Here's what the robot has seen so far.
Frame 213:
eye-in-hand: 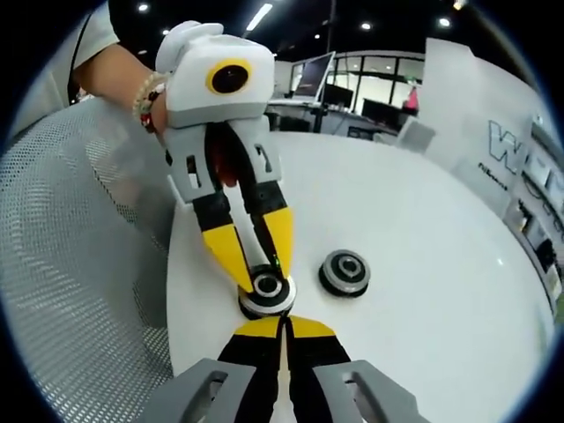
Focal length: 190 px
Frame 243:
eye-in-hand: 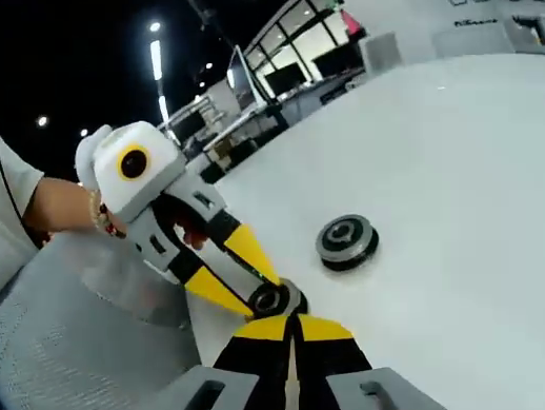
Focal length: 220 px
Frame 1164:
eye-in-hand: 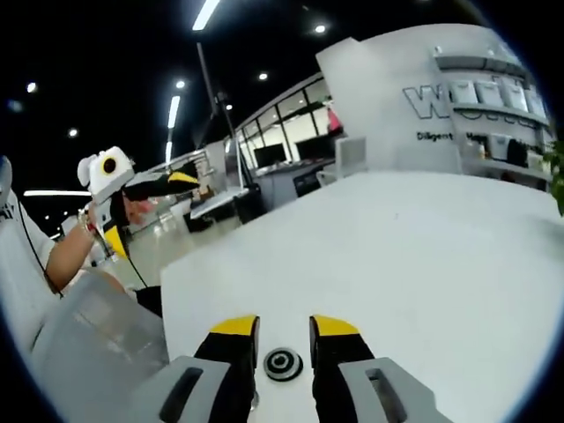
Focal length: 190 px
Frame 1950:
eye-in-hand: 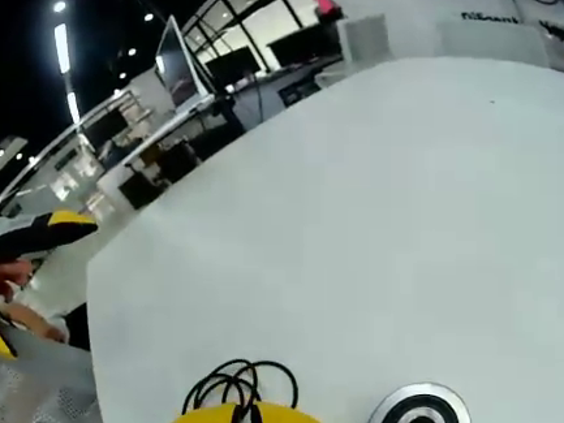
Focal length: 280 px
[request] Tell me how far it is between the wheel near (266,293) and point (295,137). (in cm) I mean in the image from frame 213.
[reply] ~52.6 centimetres
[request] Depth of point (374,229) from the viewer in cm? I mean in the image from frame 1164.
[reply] It's 41.2 centimetres away.
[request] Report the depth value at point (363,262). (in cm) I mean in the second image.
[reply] The camera is 13.8 centimetres from point (363,262).
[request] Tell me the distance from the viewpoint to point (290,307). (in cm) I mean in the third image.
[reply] Somewhere near 26.7 centimetres.
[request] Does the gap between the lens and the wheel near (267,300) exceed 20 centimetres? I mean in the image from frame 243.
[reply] no
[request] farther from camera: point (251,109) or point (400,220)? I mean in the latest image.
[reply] I think point (251,109).
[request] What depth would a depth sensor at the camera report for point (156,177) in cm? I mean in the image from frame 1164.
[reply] Point (156,177) sits about 21.5 centimetres away.
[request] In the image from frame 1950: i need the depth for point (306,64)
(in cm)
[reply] The depth is 206.5 centimetres.
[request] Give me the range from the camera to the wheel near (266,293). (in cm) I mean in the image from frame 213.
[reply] 11.8 centimetres or so.
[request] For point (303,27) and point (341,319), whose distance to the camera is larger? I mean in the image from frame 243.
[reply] Point (303,27) sits farther back.
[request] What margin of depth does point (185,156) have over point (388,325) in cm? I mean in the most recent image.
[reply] By about 343.0 centimetres.
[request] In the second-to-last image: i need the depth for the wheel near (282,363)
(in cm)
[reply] It's 16.2 centimetres away.
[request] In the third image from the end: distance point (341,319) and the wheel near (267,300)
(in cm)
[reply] Straight line: 4.9 centimetres.
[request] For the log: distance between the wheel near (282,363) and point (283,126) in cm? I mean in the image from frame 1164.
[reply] Approximately 433.8 centimetres.
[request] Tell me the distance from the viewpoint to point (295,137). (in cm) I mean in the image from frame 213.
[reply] Somewhere near 53.6 centimetres.
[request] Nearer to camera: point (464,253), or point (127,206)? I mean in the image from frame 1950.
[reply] Should be point (464,253).
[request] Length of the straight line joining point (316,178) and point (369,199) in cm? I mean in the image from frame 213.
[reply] About 9.7 centimetres, straight-line.
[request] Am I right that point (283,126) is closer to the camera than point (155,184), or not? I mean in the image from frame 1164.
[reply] no
